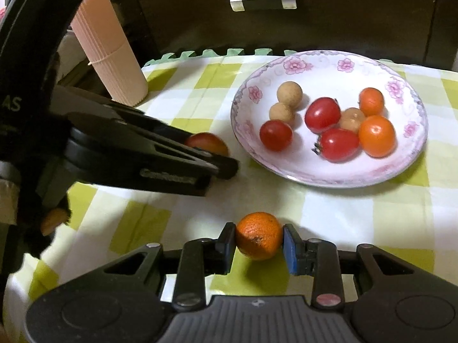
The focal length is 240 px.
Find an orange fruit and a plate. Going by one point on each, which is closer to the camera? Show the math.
Orange fruit: at (260, 233), depth ≈ 13.2 cm
Plate: at (338, 74), depth ≈ 25.0 cm
Compare the depths: 13.2 < 25.0
Closer to the camera: orange fruit
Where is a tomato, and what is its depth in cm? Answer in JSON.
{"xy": [324, 112], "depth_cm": 19.9}
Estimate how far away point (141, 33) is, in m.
0.356
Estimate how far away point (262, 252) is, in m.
0.132
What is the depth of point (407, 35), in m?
0.231
